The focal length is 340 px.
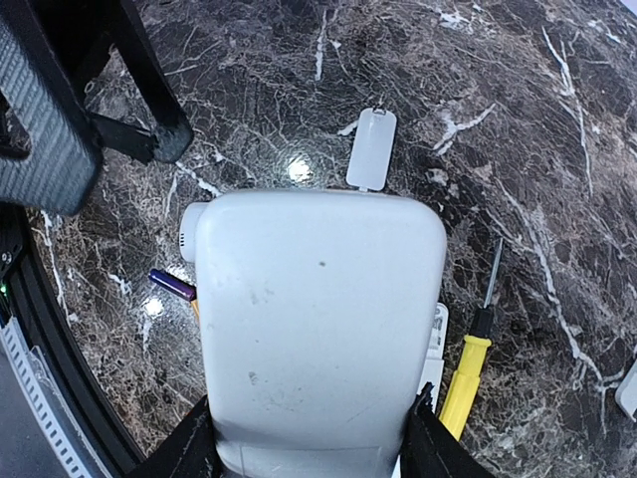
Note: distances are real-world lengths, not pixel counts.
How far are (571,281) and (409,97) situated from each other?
18.7 centimetres

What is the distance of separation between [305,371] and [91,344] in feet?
0.919

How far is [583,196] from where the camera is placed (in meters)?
0.204

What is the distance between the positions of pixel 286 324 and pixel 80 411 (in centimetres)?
31.9

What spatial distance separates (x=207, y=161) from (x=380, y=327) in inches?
9.08

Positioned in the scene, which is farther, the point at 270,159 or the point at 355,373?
the point at 270,159

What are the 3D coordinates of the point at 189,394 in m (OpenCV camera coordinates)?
(-0.092, 0.120, 0.234)

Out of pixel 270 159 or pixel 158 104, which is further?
pixel 270 159

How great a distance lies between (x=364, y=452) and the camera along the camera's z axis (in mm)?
76

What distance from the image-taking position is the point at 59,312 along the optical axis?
0.270 metres

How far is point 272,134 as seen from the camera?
0.255 metres

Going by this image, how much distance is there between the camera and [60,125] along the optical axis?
0.158ft

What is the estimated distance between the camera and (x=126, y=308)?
0.838 ft

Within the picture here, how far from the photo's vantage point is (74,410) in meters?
0.250

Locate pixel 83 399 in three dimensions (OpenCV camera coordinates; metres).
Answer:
(-0.215, 0.152, 0.250)

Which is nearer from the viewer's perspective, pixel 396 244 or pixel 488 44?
pixel 396 244

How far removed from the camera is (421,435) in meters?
0.072
